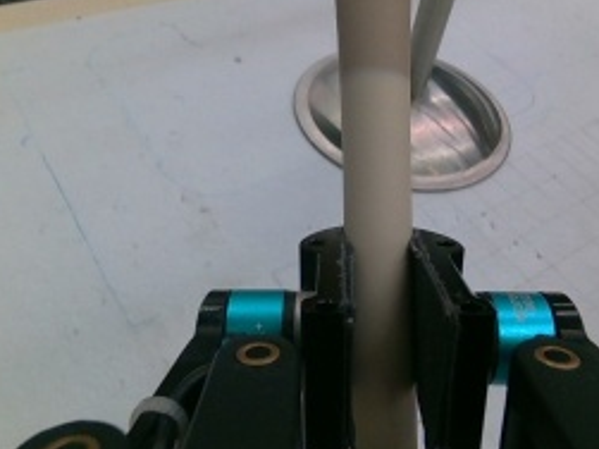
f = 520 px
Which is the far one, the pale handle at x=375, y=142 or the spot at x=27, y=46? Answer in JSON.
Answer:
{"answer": "spot at x=27, y=46"}
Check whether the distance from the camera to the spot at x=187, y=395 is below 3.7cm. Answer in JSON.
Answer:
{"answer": false}
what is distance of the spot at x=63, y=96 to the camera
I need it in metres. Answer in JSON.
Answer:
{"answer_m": 0.332}
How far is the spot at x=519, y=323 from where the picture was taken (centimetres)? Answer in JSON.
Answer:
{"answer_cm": 7.5}
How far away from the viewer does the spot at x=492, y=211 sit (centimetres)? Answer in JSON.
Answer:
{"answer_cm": 30.2}
